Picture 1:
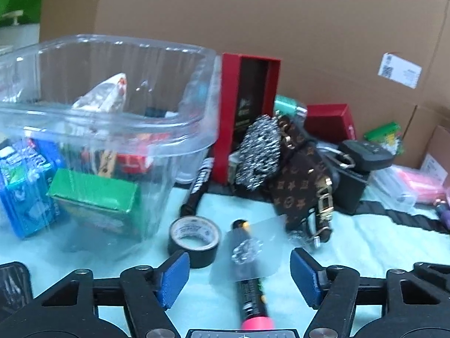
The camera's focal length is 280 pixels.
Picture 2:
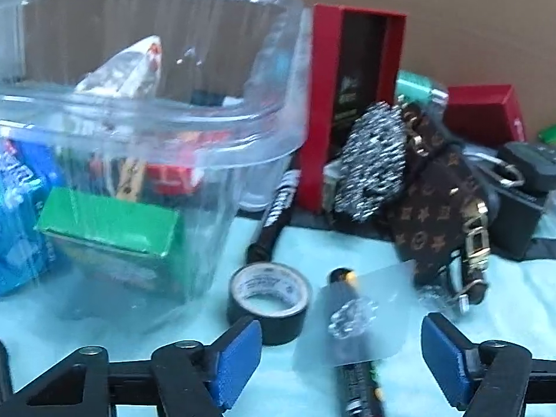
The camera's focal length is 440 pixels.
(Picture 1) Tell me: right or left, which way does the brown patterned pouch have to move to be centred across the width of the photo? Left.
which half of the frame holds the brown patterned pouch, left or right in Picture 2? Right.
